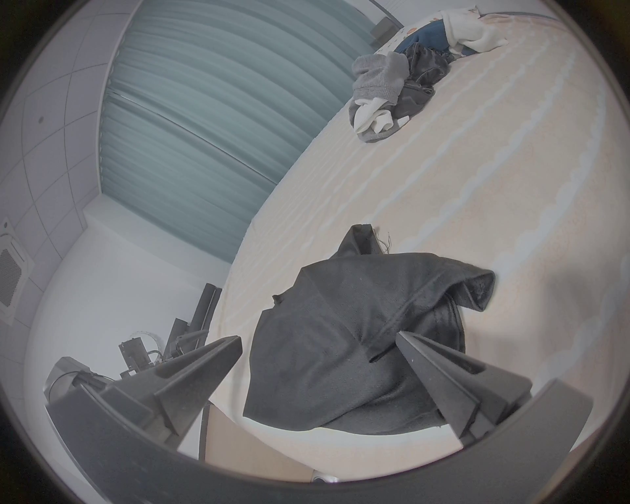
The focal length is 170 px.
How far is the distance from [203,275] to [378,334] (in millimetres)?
2686

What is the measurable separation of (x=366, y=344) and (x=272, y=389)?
0.165 m

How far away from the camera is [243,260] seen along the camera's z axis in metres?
0.899

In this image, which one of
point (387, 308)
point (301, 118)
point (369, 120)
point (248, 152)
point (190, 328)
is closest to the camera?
point (387, 308)

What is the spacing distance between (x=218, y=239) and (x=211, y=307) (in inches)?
38.18

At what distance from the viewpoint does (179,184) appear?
157.9 centimetres

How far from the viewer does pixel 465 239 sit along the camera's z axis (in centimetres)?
11.2

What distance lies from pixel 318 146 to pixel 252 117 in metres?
0.927

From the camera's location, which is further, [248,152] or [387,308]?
[248,152]

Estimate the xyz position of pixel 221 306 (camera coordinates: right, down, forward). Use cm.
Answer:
(-51.5, 30.0, 85.1)

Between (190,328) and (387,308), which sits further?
(190,328)

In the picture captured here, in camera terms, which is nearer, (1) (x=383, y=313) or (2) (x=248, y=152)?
(1) (x=383, y=313)

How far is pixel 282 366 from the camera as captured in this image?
198mm

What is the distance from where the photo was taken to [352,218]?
258 millimetres

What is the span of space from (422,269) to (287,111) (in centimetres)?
161.4

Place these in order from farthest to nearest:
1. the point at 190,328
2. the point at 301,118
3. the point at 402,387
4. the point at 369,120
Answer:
1. the point at 190,328
2. the point at 301,118
3. the point at 369,120
4. the point at 402,387

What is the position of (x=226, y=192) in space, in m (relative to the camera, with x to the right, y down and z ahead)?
(-0.974, -0.662, 1.704)

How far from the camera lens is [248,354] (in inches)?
13.14

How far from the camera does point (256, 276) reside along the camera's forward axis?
54.6cm

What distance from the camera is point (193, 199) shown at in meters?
1.730

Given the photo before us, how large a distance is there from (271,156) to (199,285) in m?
2.032

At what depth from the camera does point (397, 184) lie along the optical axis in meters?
0.208

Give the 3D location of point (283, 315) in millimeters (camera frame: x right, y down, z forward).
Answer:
(-47, 94, 244)
